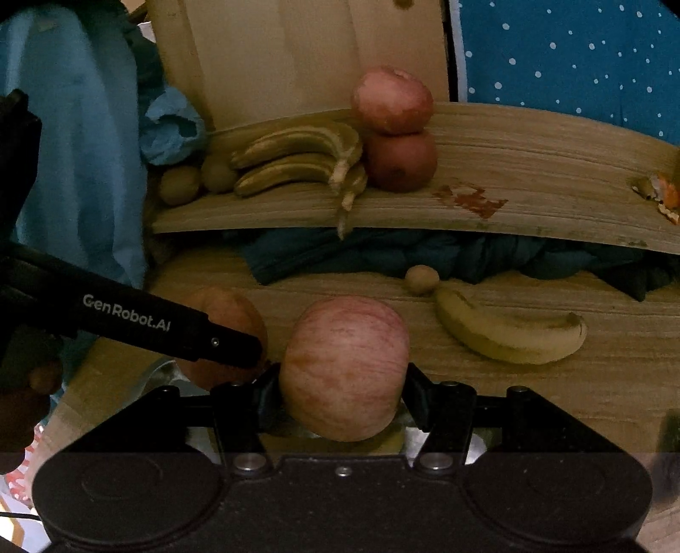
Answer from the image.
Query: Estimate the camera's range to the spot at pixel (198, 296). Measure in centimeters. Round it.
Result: 18 centimeters.
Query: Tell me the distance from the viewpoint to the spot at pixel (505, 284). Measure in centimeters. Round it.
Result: 26 centimeters.
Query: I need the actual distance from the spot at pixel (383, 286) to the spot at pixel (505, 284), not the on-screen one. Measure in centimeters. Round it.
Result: 11 centimeters.
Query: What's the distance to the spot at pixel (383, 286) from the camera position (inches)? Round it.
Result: 11 inches.
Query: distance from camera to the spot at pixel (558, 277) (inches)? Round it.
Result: 10 inches.
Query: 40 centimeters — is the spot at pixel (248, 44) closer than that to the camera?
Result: Yes.
